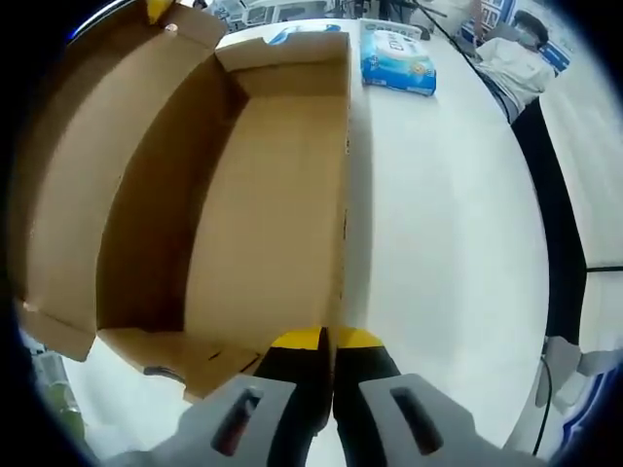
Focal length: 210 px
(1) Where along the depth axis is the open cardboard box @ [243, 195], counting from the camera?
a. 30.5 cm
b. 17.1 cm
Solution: b
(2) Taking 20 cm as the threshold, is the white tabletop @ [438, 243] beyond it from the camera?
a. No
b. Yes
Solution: a
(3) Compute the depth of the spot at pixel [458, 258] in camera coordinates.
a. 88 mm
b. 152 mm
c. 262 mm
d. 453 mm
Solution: b
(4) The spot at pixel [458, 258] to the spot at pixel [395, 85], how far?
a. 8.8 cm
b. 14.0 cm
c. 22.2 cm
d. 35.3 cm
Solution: c
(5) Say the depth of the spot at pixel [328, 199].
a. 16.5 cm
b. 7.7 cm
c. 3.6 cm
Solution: a
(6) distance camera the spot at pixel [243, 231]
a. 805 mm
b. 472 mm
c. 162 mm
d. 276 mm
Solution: c
